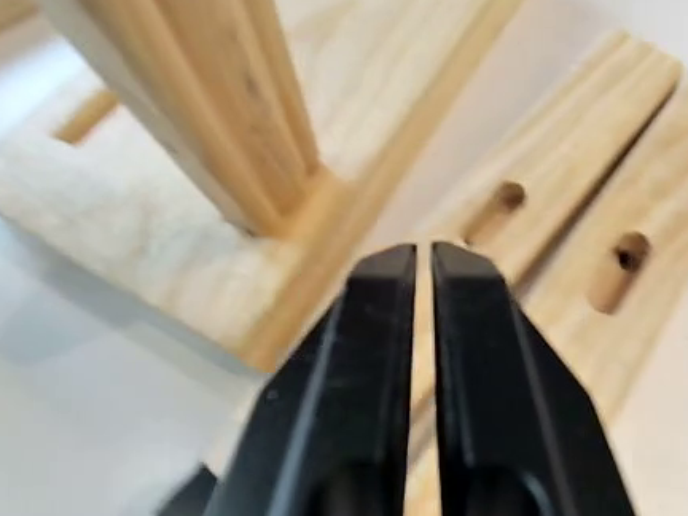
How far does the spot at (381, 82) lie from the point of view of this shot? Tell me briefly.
The estimated depth of the spot at (381, 82) from the camera is 188 millimetres.
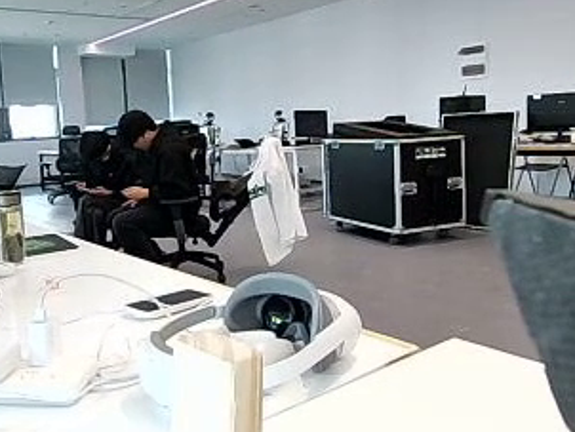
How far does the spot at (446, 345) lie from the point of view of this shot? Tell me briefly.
The estimated depth of the spot at (446, 345) from the camera is 839 millimetres.
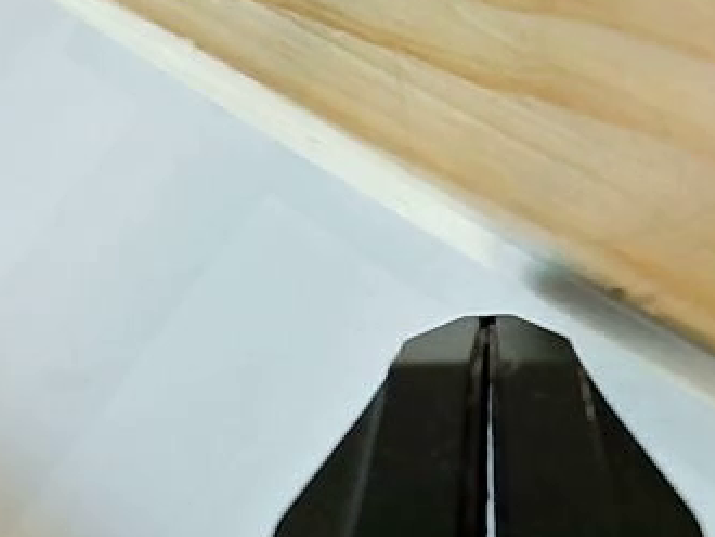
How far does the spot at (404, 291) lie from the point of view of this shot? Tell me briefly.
The estimated depth of the spot at (404, 291) from the camera is 136 millimetres.
